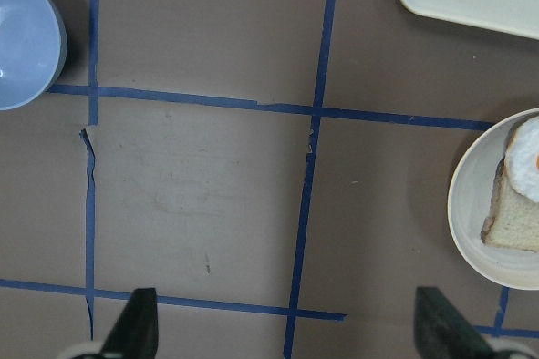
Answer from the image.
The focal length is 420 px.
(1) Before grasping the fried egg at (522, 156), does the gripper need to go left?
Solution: No
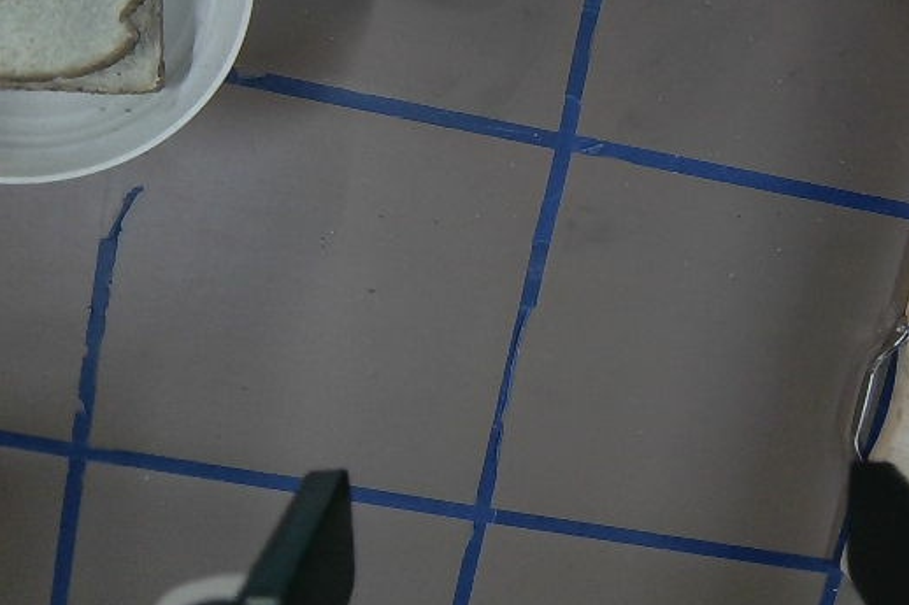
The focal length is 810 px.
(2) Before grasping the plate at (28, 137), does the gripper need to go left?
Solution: Yes
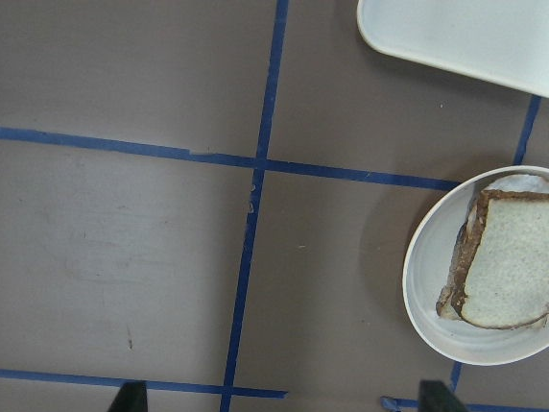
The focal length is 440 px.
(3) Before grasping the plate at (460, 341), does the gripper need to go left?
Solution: No
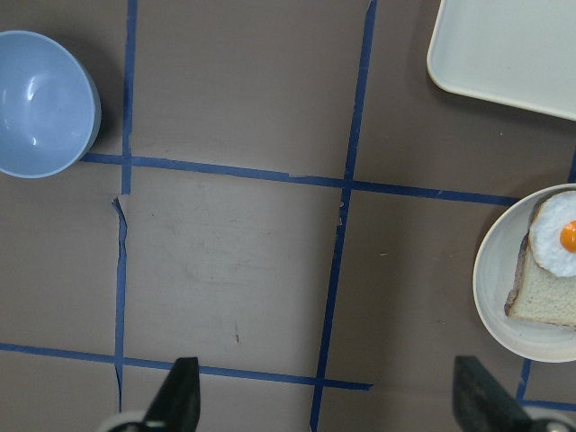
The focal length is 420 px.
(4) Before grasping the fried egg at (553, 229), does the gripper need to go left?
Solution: No
